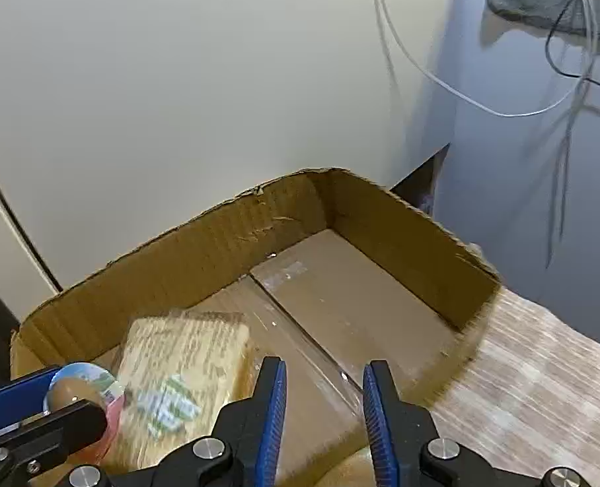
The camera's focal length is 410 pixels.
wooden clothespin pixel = Not in view.
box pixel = (198, 248)
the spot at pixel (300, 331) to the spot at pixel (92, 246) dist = 169 millimetres.
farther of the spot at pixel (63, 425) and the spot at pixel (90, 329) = The spot at pixel (90, 329).
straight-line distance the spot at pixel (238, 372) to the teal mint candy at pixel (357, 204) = Not in view.
